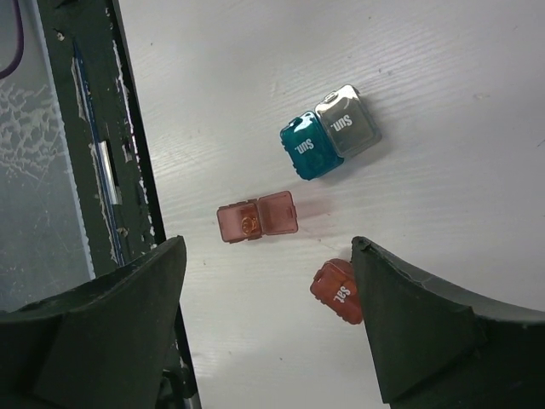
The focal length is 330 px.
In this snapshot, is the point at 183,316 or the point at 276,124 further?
the point at 183,316

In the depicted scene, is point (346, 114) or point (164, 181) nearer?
point (346, 114)

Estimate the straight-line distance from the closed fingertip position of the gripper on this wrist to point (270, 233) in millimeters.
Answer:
85

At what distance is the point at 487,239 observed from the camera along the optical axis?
19.0 cm

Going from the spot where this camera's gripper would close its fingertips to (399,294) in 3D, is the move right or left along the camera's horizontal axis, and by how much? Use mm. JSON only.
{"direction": "right", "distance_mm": 38}

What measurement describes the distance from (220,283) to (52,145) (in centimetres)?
28.7

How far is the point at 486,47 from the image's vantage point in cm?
18.1

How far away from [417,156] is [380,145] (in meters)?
0.024

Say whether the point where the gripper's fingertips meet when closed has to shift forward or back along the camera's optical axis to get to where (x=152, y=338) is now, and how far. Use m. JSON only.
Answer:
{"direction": "back", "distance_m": 0.042}

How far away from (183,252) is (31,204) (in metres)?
0.418

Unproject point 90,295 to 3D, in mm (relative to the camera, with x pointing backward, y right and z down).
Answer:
(-83, -46, 23)

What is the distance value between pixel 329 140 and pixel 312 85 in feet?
0.167

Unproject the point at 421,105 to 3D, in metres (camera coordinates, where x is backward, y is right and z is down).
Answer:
(-0.200, 0.090, -0.061)

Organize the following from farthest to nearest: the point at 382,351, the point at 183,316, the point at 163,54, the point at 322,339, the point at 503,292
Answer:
1. the point at 183,316
2. the point at 163,54
3. the point at 322,339
4. the point at 503,292
5. the point at 382,351

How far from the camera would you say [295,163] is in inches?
8.70

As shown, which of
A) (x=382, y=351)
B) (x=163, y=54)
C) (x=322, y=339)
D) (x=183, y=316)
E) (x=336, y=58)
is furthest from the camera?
(x=183, y=316)

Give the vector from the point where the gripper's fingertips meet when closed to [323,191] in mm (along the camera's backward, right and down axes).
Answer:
(-89, 38, -27)

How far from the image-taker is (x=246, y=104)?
26.3 cm

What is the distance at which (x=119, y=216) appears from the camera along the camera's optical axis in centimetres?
35.6

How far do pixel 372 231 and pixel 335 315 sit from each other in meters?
0.070

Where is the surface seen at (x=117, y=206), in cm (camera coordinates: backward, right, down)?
(-35.6, -16.6, 0.1)

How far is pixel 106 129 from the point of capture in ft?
1.158

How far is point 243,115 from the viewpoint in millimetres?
265

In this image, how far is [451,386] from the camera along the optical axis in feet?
0.230

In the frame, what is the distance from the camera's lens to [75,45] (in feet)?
1.174

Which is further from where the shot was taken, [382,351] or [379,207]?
[379,207]

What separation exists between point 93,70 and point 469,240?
38.3 cm
